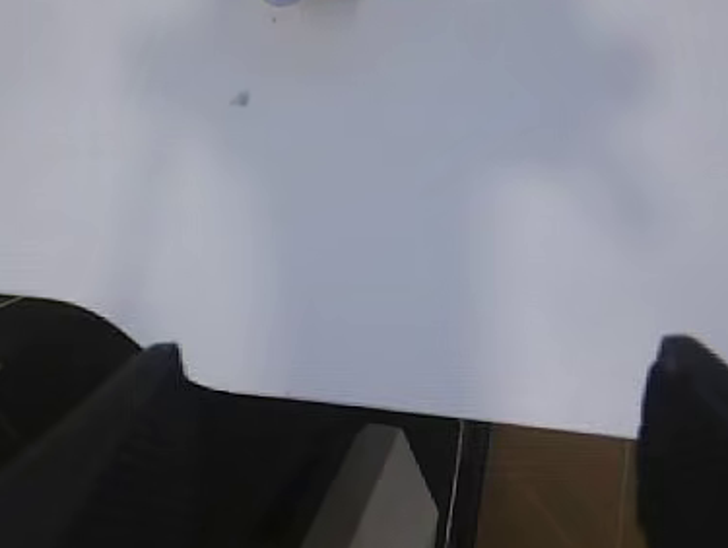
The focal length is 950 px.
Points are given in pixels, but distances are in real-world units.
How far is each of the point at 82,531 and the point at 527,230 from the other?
234mm

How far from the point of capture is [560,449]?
1.053 metres

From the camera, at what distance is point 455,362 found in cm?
31.5

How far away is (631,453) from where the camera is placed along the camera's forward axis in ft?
3.422

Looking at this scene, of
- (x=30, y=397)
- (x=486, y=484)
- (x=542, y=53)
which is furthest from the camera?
(x=486, y=484)

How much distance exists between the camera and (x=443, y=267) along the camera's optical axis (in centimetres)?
31.2

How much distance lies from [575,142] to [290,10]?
0.339 ft

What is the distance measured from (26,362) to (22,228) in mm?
657

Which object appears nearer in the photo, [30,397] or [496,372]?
[496,372]

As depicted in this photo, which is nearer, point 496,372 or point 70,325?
point 496,372

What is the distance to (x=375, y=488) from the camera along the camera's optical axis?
34.69 inches

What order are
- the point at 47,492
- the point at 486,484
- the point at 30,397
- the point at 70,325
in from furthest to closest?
the point at 486,484 → the point at 70,325 → the point at 30,397 → the point at 47,492

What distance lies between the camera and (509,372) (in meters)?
0.312

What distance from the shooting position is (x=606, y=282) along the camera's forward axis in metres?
0.304

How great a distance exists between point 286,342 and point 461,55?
0.111 meters

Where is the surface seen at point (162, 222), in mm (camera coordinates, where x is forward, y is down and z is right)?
(325, -18, -68)

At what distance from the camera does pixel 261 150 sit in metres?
0.317

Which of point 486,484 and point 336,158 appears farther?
point 486,484

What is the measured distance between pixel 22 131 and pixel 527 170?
0.171 metres

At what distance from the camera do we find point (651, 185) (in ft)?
0.978

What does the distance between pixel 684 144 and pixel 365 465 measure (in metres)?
0.640

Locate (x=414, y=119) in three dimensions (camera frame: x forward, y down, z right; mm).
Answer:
(308, -50, 16)

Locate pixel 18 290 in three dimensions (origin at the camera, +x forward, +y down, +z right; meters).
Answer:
(0.336, 0.005, -0.117)
